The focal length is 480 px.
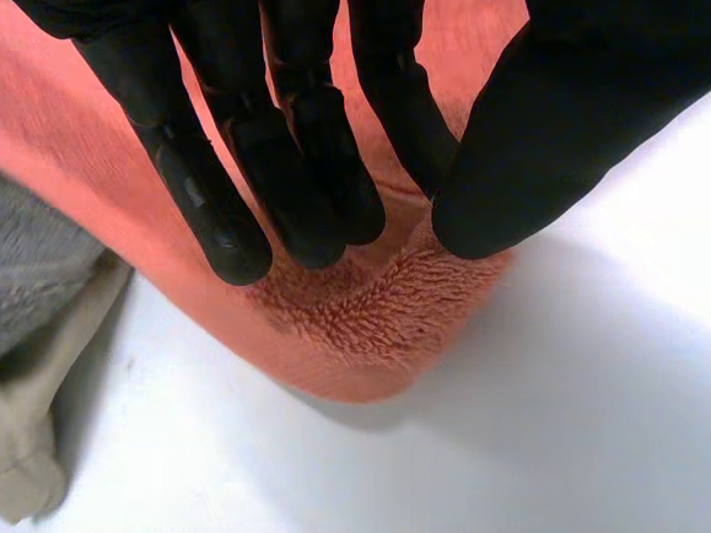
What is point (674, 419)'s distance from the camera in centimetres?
17.9

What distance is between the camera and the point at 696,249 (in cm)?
19.4

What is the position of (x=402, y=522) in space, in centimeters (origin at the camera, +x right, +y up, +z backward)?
(2.0, -10.7, -19.9)

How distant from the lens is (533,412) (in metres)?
0.20

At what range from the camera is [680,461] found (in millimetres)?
174

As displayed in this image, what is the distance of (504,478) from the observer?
192mm

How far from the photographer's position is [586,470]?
0.18 meters

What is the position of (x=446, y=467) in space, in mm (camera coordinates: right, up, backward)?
(38, -84, -200)

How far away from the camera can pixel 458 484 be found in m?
0.20

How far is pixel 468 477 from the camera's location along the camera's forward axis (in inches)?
7.73

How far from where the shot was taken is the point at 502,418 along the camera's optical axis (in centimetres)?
19.9
